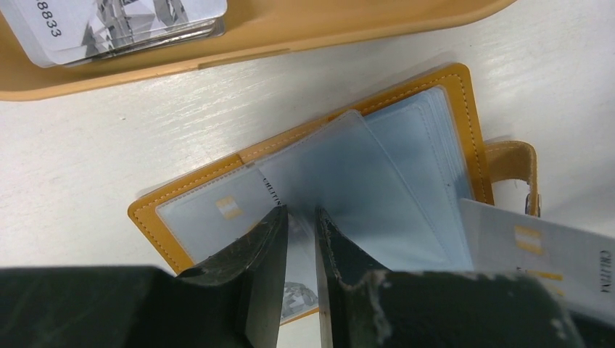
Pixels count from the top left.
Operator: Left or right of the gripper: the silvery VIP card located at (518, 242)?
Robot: right
